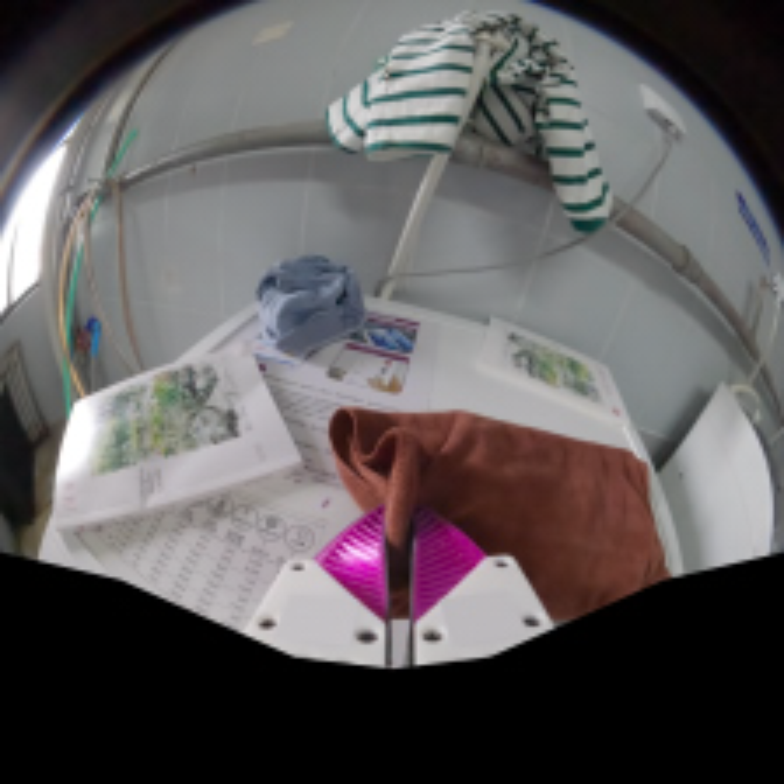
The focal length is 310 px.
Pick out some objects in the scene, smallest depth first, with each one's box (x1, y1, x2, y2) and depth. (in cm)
1. blue cloth: [256, 256, 364, 357], 35.0 cm
2. white book: [480, 318, 630, 424], 40.6 cm

